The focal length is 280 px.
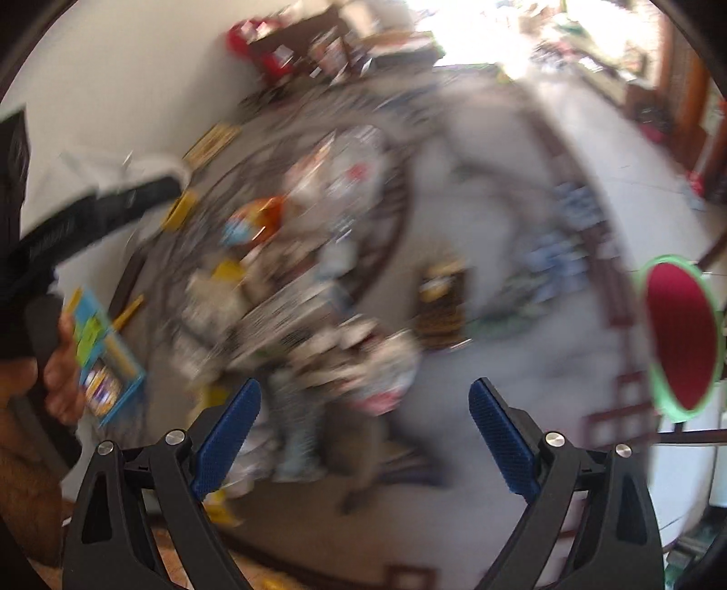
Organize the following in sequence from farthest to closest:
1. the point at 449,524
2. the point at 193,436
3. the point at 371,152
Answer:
the point at 371,152 > the point at 449,524 > the point at 193,436

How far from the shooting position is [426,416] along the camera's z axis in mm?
205

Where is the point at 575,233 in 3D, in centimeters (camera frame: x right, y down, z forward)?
(21.5, -7.3, 21.7)

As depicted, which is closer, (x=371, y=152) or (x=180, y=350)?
(x=180, y=350)

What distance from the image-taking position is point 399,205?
294mm

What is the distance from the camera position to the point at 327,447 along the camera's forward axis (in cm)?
21.7

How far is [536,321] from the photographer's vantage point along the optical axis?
8.02 inches

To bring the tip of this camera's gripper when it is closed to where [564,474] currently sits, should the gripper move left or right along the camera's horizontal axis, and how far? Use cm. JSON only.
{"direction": "right", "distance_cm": 5.1}

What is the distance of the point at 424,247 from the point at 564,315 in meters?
0.148

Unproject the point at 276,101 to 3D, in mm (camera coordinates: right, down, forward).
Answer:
(-271, -637, 667)

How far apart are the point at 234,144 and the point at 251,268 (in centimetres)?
51.7

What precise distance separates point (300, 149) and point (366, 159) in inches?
8.35

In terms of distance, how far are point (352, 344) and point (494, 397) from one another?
0.111m

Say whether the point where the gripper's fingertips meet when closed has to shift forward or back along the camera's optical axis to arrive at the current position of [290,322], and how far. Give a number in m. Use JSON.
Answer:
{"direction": "forward", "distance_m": 0.082}

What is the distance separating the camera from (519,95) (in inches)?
12.80

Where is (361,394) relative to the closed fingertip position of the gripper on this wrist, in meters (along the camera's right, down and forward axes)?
(-0.003, 0.025, 0.056)

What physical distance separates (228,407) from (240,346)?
0.482ft

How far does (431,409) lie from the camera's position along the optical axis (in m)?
0.206

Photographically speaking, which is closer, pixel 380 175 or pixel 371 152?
pixel 371 152

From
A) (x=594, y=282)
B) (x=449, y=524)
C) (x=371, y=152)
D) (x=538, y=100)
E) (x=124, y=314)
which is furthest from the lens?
(x=124, y=314)

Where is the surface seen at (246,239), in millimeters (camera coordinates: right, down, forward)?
(-120, -68, 263)

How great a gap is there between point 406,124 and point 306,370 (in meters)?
0.379

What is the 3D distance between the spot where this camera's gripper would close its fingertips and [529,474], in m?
0.085

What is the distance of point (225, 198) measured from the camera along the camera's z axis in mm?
427

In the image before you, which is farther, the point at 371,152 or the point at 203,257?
the point at 203,257

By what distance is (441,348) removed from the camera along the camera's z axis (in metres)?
0.222

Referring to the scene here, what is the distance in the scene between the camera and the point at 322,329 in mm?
206
